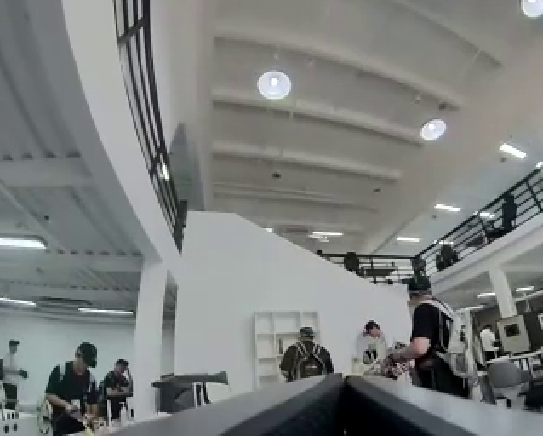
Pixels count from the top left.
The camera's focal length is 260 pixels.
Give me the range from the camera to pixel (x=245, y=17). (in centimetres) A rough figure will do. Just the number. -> 451
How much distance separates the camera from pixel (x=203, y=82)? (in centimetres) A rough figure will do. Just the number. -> 497
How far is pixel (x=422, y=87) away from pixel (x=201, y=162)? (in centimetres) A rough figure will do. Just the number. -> 546
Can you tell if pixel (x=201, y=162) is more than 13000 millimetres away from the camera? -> No.
